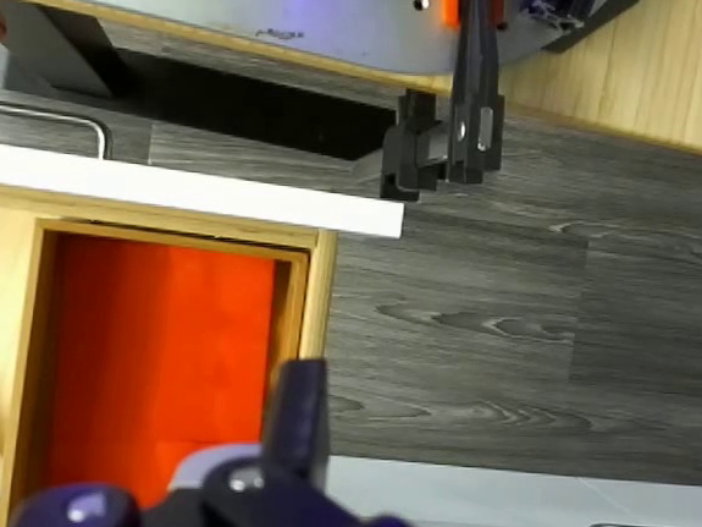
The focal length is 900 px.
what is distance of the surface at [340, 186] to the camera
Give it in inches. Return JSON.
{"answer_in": 52.3}
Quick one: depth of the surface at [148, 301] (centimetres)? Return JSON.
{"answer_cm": 56.9}
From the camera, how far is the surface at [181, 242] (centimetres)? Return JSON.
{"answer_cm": 53.8}
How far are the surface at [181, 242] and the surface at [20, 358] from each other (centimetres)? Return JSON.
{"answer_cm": 11.0}
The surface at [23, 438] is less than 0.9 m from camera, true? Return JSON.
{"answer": true}
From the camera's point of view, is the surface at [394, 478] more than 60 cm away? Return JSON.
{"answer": true}
